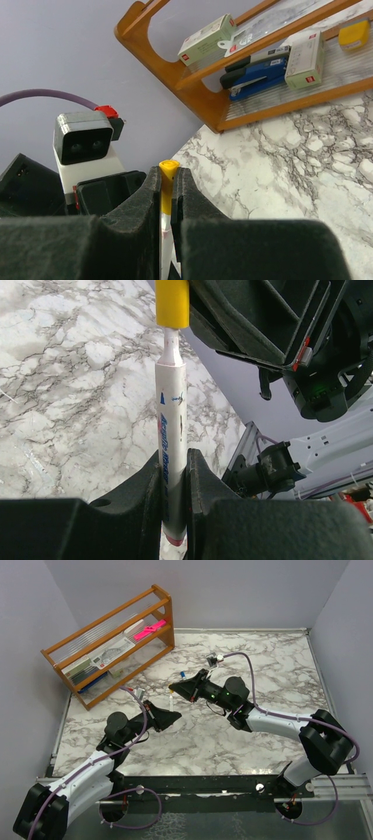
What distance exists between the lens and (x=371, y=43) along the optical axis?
0.432 metres

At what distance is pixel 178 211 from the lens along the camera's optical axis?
0.087 meters

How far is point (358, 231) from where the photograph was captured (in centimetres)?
28.8

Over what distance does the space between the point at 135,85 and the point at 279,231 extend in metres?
0.606

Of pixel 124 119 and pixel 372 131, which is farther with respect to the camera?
pixel 124 119

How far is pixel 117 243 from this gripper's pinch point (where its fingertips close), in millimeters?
106

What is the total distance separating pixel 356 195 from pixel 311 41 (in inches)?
11.84

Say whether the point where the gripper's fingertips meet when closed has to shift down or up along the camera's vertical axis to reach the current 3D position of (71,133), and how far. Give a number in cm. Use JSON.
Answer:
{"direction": "up", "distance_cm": 2.4}

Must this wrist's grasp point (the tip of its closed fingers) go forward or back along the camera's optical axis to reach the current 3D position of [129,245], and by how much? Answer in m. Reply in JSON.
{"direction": "back", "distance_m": 0.103}

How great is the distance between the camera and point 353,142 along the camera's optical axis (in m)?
0.355

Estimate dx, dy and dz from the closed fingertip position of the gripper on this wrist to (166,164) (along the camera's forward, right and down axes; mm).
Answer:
(-6, -3, -6)

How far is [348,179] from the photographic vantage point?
330mm

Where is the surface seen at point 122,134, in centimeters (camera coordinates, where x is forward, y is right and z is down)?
(64.6, -16.5, -1.3)

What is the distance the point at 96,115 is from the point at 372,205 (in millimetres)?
320

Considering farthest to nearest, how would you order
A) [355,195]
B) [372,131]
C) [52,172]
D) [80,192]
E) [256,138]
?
[256,138] > [372,131] > [355,195] > [52,172] > [80,192]

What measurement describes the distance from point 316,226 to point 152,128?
641mm

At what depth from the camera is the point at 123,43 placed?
436 millimetres

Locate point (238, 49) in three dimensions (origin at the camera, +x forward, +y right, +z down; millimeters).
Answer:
(401, 82, -143)

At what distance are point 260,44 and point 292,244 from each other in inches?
14.95

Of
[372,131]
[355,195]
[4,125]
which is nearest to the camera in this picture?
[355,195]

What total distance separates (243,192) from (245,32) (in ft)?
0.889

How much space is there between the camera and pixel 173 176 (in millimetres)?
130

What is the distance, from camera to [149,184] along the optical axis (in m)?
0.112

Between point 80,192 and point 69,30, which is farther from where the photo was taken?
point 69,30

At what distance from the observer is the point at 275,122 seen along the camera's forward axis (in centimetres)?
48.3

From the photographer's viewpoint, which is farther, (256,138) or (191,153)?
(191,153)

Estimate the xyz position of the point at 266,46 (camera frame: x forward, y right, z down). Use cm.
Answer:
(36.5, 11.5, -13.6)
